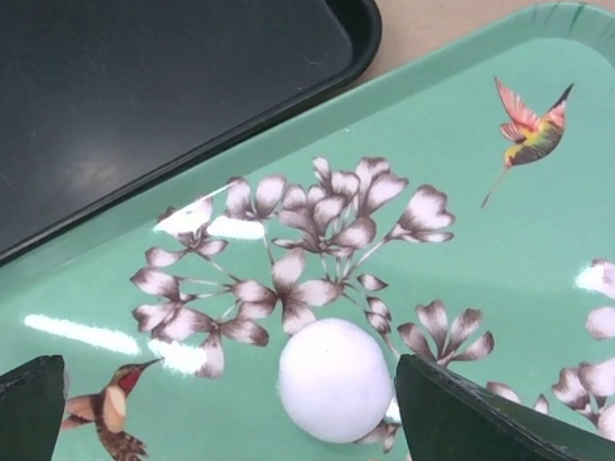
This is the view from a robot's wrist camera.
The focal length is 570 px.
in the photo, which way should the gripper shift sideways to get out of the way of the white dough round?
Left

Name the horizontal side of the gripper, as seen in the picture, where the tray near (554, 288) is.
Right

Down or up in the picture: which way must the white dough round go to end up at the tray near (554, 288)?
Up

